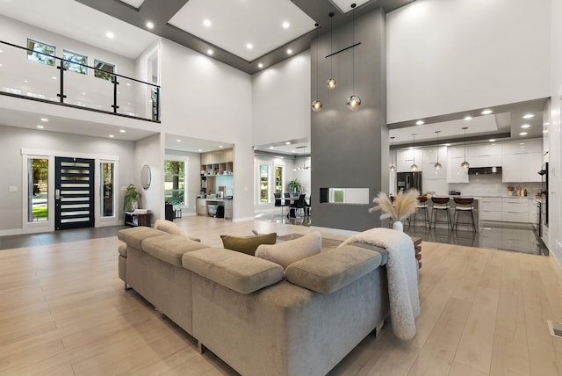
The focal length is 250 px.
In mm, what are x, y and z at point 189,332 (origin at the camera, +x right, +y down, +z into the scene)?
(-732, 1153, 2029)

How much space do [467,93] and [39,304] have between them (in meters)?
7.61

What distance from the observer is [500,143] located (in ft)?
29.3

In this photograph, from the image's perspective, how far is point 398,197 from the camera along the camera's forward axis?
3.26 metres

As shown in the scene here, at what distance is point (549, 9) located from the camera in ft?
14.5

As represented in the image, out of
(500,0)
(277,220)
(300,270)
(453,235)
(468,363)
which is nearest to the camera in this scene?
(300,270)

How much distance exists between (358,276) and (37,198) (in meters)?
9.13

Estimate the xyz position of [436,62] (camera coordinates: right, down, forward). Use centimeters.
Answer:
(343, -275, 560)

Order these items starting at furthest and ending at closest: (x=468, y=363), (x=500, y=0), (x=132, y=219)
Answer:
1. (x=132, y=219)
2. (x=500, y=0)
3. (x=468, y=363)

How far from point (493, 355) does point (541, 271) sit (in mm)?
2895

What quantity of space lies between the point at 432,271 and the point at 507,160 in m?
7.77

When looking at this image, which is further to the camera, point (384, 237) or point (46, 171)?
point (46, 171)

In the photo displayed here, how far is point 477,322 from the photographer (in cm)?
238

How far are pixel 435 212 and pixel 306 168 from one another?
646cm

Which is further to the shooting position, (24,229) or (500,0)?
(24,229)

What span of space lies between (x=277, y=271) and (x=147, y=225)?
7382 mm

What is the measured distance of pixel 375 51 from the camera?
20.2 feet

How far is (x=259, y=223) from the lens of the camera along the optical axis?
897cm

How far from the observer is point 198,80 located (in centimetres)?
827

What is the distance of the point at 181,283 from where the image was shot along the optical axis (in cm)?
211

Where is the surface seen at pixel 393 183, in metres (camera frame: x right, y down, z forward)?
(5.00, -0.21, 11.27)

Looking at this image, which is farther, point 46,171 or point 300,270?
point 46,171

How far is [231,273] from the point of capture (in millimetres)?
1524
